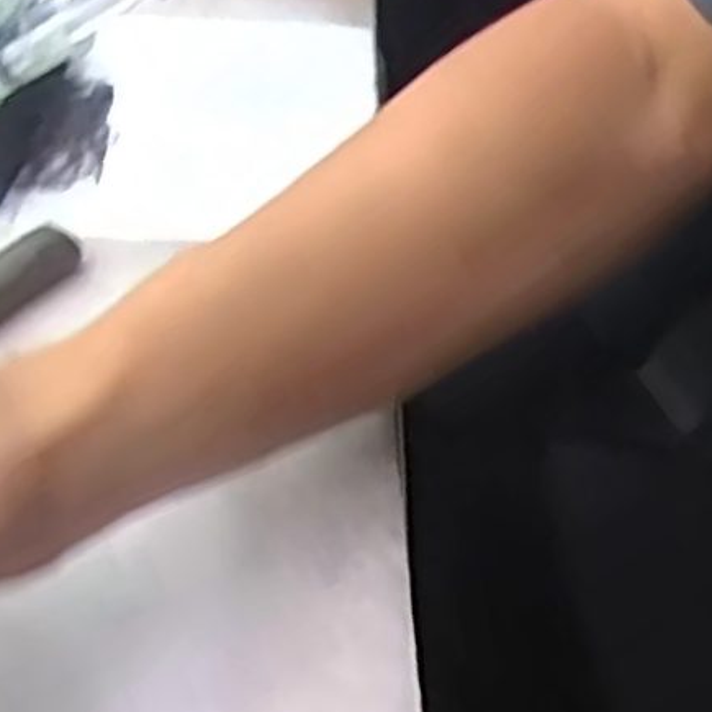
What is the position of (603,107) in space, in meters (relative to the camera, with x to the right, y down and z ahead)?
(0.078, -0.078, 0.345)

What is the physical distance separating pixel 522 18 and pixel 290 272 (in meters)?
0.131

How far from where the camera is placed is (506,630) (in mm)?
512

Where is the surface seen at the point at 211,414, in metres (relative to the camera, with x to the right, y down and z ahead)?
(-0.039, 0.016, 0.299)

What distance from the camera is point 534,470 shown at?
1.735ft

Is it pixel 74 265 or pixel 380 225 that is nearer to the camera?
pixel 380 225

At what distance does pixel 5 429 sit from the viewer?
257mm

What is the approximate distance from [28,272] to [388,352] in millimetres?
171

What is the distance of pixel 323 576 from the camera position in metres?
0.353

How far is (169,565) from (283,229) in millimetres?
112

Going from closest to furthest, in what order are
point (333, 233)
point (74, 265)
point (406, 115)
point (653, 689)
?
point (333, 233) → point (406, 115) → point (74, 265) → point (653, 689)

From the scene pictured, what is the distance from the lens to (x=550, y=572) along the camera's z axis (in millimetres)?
520

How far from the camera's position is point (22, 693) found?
12.76 inches

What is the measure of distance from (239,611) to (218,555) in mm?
19

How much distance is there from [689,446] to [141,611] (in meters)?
0.295

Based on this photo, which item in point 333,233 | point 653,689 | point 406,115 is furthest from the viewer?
point 653,689

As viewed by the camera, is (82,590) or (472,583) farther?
(472,583)

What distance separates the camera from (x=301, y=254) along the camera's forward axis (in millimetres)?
315

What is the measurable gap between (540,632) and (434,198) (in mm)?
256

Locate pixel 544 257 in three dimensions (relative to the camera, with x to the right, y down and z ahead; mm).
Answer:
(58, -31, 342)

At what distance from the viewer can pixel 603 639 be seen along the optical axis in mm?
510

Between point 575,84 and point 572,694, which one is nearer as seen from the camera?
point 575,84

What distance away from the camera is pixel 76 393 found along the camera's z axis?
27.1 centimetres
